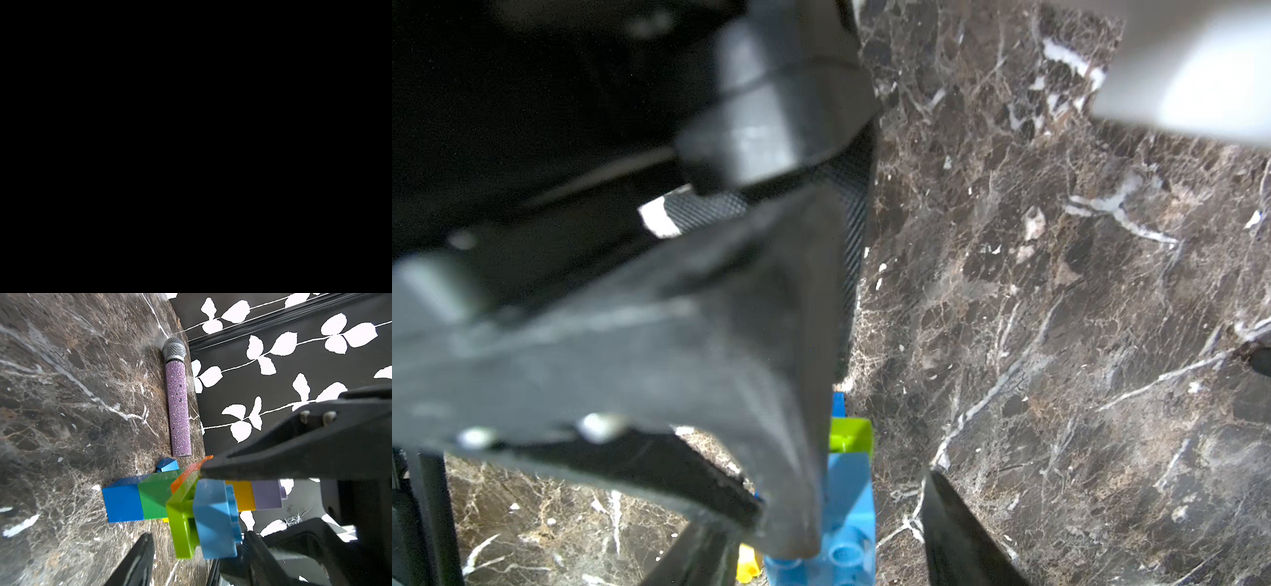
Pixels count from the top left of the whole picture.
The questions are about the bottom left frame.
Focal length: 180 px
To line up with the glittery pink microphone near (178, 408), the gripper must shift left.
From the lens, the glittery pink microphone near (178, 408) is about 34.6 centimeters away.
